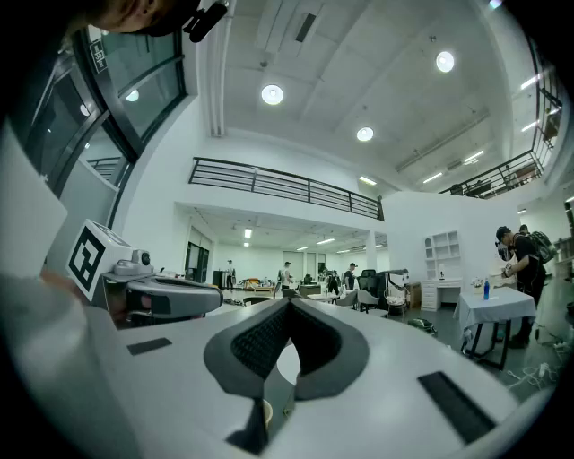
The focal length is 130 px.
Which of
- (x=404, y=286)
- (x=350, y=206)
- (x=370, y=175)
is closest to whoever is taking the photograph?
(x=404, y=286)

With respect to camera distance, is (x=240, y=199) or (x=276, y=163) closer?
(x=240, y=199)

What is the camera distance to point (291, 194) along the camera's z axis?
3.809m

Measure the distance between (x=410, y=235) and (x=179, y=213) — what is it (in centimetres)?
674.4

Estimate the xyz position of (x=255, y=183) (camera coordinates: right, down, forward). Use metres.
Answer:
(-0.918, -1.312, 3.502)

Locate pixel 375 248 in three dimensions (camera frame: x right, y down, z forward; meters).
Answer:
(2.912, 0.580, 4.106)

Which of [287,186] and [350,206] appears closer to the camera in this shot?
[287,186]

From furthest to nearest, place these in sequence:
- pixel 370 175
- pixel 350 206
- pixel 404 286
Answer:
1. pixel 370 175
2. pixel 350 206
3. pixel 404 286

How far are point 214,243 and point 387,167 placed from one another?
9.936 m

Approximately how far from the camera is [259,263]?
22.656 ft

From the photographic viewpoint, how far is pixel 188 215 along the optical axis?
11.142ft

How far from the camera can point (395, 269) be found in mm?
3878

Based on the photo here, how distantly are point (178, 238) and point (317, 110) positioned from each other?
599.6 cm

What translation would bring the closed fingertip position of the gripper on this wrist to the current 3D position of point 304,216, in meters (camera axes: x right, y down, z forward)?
(0.410, -0.446, 3.383)

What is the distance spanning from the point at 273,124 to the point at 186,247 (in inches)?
192.51

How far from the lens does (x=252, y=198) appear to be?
123.47 inches

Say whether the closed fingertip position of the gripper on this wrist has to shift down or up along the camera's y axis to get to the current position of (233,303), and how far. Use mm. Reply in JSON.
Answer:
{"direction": "down", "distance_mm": 2724}

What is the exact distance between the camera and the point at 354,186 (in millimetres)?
5038

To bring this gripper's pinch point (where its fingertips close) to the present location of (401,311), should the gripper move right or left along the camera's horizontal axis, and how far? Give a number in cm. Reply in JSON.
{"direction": "right", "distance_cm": 277.0}

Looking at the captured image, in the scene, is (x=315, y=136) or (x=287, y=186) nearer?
(x=287, y=186)

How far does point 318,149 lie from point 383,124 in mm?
2864

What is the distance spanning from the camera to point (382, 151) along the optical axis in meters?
5.106

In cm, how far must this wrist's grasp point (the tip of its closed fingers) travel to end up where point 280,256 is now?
741.3

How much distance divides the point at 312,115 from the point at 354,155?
241.1 centimetres

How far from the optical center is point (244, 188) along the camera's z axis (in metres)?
3.372

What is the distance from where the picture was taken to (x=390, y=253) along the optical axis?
4.191m

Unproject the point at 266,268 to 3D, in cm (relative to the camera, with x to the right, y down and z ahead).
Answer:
(-118.0, 196.9, 702.0)
